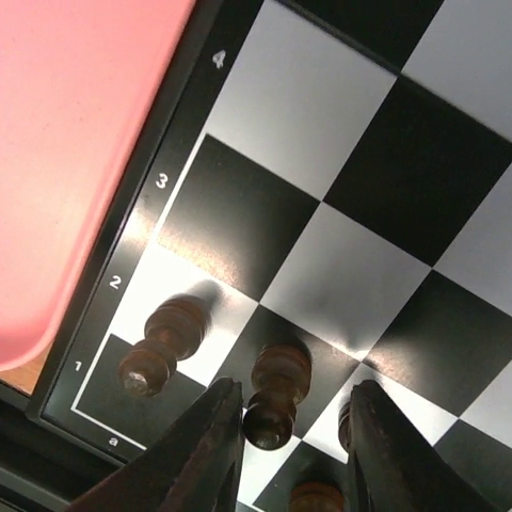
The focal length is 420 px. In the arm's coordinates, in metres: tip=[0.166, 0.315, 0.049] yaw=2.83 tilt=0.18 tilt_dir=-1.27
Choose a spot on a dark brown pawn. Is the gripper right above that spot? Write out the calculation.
Dark brown pawn: at (281, 372)
Where the gripper would land: (300, 400)
Error right in the image: about -0.007 m
Error up in the image: about 0.001 m
Image right, in the arm's axes = (cos(yaw), sin(yaw)) = (cos(2.83), sin(2.83)) = (-0.952, 0.307)
Image up, in the arm's axes = (-sin(yaw), cos(yaw)) = (-0.307, -0.952)
Move = error right * image right + error up * image up = -0.007 * (-0.952, 0.307) + 0.001 * (-0.307, -0.952) = (0.006, -0.003) m
Target = tip + move = (0.166, 0.315) + (0.006, -0.003) = (0.172, 0.312) m
Length of the move = sqrt(0.006^2 + (-0.003)^2) = 0.007 m
Lined up (within 0.02 m)? 0.007 < 0.02, so yes
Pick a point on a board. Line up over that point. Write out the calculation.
Board: at (393, 186)
Where the gripper would land: (300, 400)
Error right in the image: about 0.019 m
Error up in the image: about 0.047 m
Image right, in the arm's axes = (cos(yaw), sin(yaw)) = (cos(2.83), sin(2.83)) = (-0.952, 0.307)
Image up, in the arm's axes = (-sin(yaw), cos(yaw)) = (-0.307, -0.952)
Move = error right * image right + error up * image up = 0.019 * (-0.952, 0.307) + 0.047 * (-0.307, -0.952) = (-0.033, -0.039) m
Target = tip + move = (0.166, 0.315) + (-0.033, -0.039) = (0.133, 0.276) m
Length of the move = sqrt((-0.033)^2 + (-0.039)^2) = 0.051 m
Lined up before moving (within 0.02 m)? 0.051 >= 0.02, so no
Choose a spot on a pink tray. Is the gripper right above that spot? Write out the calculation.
Pink tray: at (56, 77)
Where the gripper would land: (300, 400)
Error right in the image: about -0.070 m
Error up in the image: about 0.073 m
Image right, in the arm's axes = (cos(yaw), sin(yaw)) = (cos(2.83), sin(2.83)) = (-0.952, 0.307)
Image up, in the arm's axes = (-sin(yaw), cos(yaw)) = (-0.307, -0.952)
Move = error right * image right + error up * image up = -0.070 * (-0.952, 0.307) + 0.073 * (-0.307, -0.952) = (0.044, -0.091) m
Target = tip + move = (0.166, 0.315) + (0.044, -0.091) = (0.210, 0.224) m
Length of the move = sqrt(0.044^2 + (-0.091)^2) = 0.101 m
Lined up (within 0.02 m)? 0.101 >= 0.02, so no
